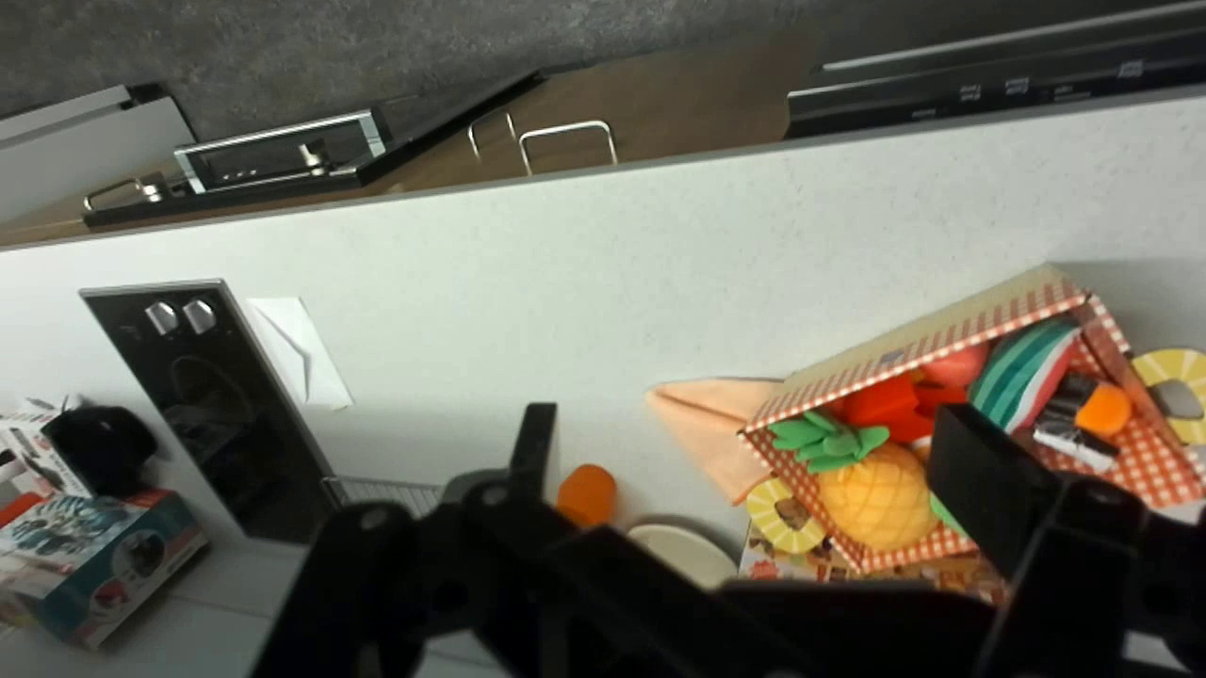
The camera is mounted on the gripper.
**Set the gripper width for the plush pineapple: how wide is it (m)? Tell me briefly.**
0.077 meters

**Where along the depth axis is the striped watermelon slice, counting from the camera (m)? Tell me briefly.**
The striped watermelon slice sits about 0.490 meters away.

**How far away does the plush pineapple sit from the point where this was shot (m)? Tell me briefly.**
Approximately 0.552 meters.

